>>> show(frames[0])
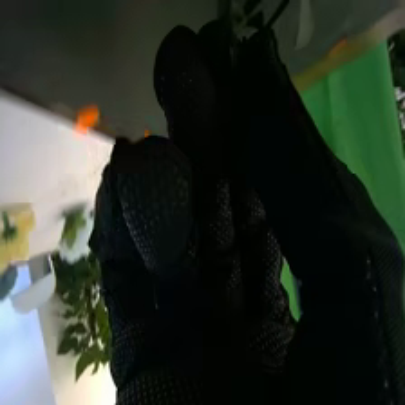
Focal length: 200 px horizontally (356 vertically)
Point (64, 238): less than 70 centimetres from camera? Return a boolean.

True

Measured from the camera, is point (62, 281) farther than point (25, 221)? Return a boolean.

True

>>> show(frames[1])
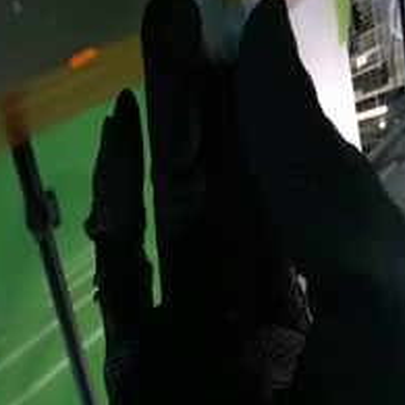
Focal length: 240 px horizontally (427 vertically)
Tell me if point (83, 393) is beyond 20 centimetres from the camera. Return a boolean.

True

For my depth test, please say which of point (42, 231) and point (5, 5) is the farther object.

point (42, 231)

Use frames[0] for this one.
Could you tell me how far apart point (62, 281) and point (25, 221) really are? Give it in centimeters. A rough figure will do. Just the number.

258

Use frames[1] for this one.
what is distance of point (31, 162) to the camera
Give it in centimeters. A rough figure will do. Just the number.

31

